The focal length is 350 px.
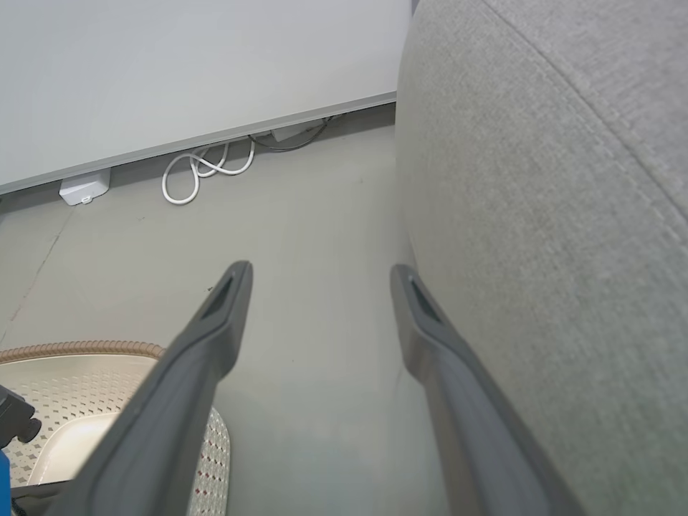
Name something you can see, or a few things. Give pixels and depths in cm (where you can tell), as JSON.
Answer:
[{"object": "seat", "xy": [585, 214], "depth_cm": 11.7}, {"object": "white cable", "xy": [205, 168]}]

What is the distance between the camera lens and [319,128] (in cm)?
72.3

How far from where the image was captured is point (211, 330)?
78 millimetres

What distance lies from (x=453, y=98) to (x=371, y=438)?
337mm

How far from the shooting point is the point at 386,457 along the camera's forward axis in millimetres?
366

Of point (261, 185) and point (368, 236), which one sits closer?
point (368, 236)

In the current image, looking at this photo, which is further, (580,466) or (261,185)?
(261,185)

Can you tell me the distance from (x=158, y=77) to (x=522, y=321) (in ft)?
2.10

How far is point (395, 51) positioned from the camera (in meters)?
0.57

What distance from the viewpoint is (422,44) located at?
26.1cm

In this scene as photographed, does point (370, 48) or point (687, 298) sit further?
point (370, 48)

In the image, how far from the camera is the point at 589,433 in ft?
0.34

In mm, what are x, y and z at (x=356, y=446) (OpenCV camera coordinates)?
(13, 202, 376)

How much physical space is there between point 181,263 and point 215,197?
0.15 m

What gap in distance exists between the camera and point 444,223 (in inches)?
8.79

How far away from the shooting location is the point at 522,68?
15.8 cm

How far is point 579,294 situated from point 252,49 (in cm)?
58.9

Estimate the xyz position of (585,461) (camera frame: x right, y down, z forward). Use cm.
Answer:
(7.2, 6.1, 10.5)
